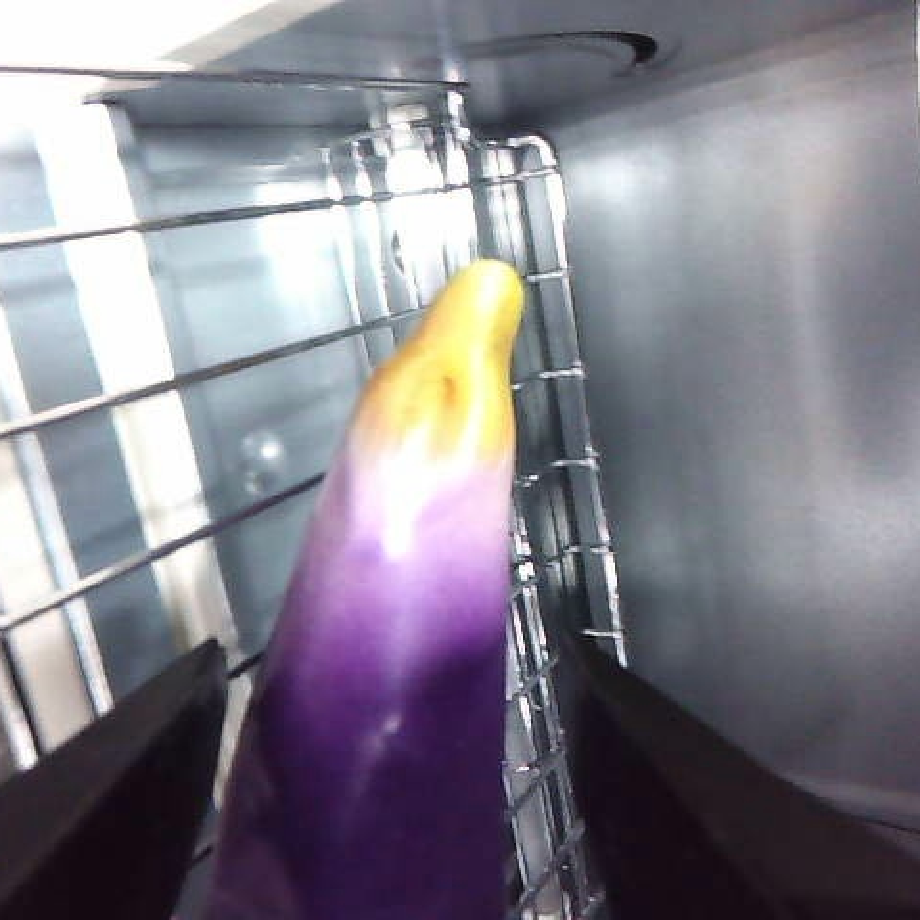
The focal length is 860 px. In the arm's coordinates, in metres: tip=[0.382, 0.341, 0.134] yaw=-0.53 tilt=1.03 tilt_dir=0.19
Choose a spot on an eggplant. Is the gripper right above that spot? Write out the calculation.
Eggplant: pixel (365, 790)
Where the gripper would land: (397, 664)
Gap right in the picture ≈ -0.011 m
Gap up in the picture ≈ -0.015 m
Picture right, in the arm's axes = (cos(yaw), sin(yaw)) = (cos(-0.53), sin(-0.53)) = (0.863, -0.506)
Picture up, in the arm's axes = (-sin(yaw), cos(yaw)) = (0.506, 0.863)
Move = gap right × picture right + gap up × picture up = -0.011 × (0.863, -0.506) + (-0.015) × (0.506, 0.863) = (-0.017, -0.007) m
Goal = tip + move = (0.382, 0.341) + (-0.017, -0.007) = (0.365, 0.334) m
Distance to move = √((-0.017)² + (-0.007)²) = 0.018 m
Lined up (within 0.02 m)? 0.018 < 0.02, so yes
